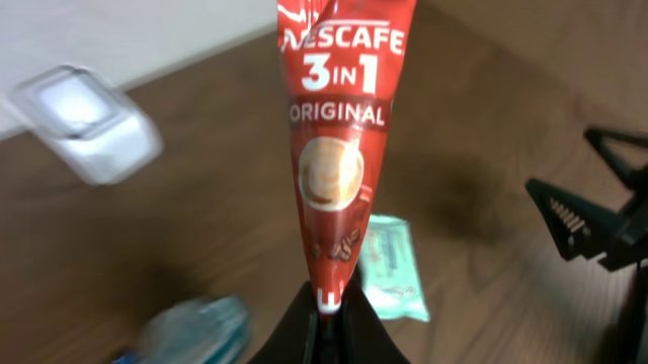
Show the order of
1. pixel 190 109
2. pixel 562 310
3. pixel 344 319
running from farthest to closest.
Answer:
pixel 190 109 → pixel 562 310 → pixel 344 319

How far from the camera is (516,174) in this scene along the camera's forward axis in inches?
21.13

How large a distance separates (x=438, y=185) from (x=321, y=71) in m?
0.451

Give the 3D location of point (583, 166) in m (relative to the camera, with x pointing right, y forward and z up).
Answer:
(0.457, 0.578, 0.029)

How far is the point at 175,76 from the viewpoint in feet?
1.715

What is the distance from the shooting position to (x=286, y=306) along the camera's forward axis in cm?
35.9

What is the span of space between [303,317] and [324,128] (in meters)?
0.042

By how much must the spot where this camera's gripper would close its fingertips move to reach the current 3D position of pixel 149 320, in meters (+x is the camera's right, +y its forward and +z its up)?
(-0.177, 0.233, -0.105)

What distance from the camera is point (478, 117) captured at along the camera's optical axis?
599 millimetres

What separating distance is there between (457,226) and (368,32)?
0.430 metres

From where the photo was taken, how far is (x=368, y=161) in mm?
77

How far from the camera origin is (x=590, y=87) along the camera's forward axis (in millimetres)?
739

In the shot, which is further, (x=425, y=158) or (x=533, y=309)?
(x=425, y=158)

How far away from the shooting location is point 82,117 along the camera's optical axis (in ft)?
1.224

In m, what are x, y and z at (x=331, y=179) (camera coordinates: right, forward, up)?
(0.001, 0.075, 0.001)

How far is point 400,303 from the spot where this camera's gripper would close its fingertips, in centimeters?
31.3

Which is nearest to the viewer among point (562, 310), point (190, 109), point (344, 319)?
point (344, 319)

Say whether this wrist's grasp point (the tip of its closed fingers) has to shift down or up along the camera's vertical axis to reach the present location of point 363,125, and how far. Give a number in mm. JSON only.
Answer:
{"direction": "up", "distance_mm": 47}

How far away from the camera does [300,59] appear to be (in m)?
0.076

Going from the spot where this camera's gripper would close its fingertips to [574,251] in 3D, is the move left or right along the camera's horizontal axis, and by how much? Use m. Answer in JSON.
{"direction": "right", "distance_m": 0.220}

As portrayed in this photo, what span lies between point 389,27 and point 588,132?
37.7cm

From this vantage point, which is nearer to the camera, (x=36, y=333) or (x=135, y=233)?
(x=36, y=333)

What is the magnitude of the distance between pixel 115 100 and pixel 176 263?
207 millimetres

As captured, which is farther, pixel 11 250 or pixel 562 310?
pixel 562 310

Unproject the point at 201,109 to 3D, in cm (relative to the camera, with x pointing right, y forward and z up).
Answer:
(-18.7, 49.4, 11.0)

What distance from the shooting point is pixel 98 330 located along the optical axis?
31.7 cm

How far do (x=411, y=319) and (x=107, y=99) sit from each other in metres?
0.440
